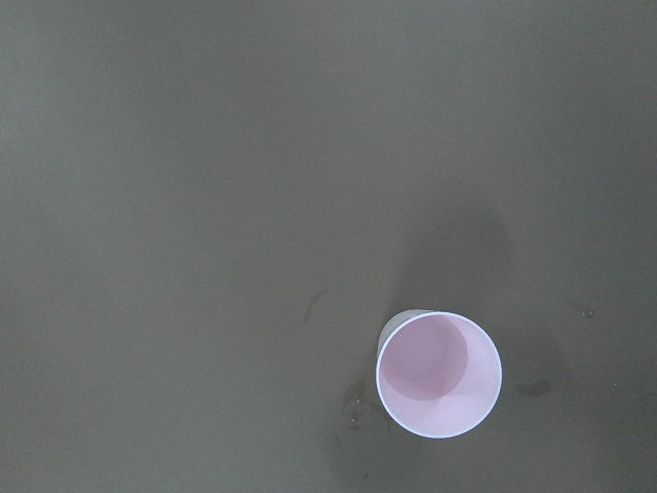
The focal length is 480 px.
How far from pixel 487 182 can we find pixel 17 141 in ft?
1.212

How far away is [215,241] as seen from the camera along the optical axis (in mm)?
373

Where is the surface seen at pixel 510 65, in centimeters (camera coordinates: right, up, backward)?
(14.1, 14.3, -37.1)

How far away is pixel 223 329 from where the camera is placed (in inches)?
14.66

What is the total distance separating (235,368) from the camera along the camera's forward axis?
372mm

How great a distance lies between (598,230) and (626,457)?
0.586 ft

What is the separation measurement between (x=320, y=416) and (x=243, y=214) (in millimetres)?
169

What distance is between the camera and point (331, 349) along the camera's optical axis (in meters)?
0.372

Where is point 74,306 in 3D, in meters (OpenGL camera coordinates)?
(-0.199, -0.045, -0.373)

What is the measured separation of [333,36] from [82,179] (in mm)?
226

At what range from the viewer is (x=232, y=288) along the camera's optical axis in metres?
0.372

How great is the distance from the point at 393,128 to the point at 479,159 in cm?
7.1

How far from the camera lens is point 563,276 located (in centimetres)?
37.1

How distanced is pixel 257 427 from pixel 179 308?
0.364ft

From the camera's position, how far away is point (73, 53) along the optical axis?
1.229ft

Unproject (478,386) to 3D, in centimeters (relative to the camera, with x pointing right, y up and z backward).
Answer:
(10.0, -9.2, -32.0)

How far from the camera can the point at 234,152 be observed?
37.3 cm

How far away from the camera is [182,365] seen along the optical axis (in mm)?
373
